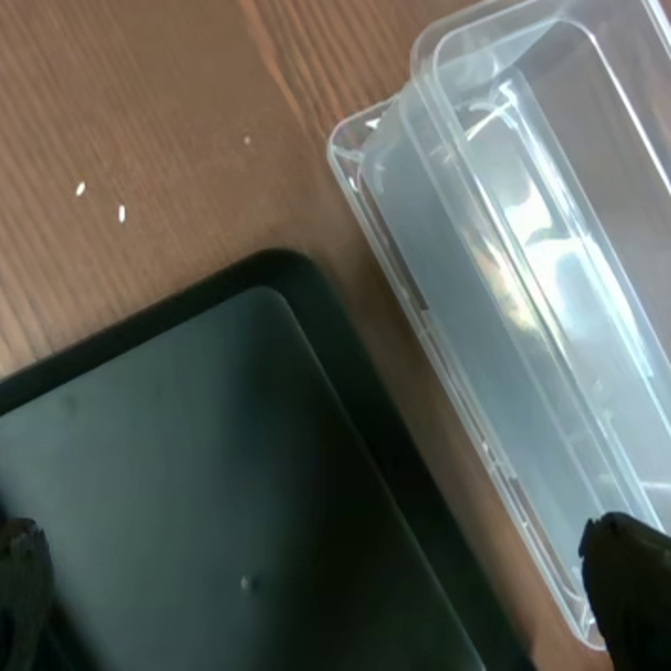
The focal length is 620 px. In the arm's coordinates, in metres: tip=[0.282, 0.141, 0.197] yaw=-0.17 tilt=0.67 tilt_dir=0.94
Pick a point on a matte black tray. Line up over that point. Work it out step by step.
Matte black tray: pixel (197, 445)
Going straight down, the gripper lands at: (165, 458)
Gap right in the image ≈ 0.014 m
Gap up in the image ≈ 0.005 m
Image right, in the arm's axes = (cos(yaw), sin(yaw)) = (cos(-0.17), sin(-0.17)) = (0.986, -0.169)
Image up, in the arm's axes = (-sin(yaw), cos(yaw)) = (0.169, 0.986)
Move = gap right · image right + gap up · image up = 0.014 · (0.986, -0.169) + 0.005 · (0.169, 0.986) = (0.015, 0.003) m
New position = tip + move = (0.282, 0.141) + (0.015, 0.003) = (0.297, 0.144) m
Length of the move = √(0.015² + 0.003²) = 0.015 m
Lined up already (within 0.02 m)? 0.015 < 0.02, so yes
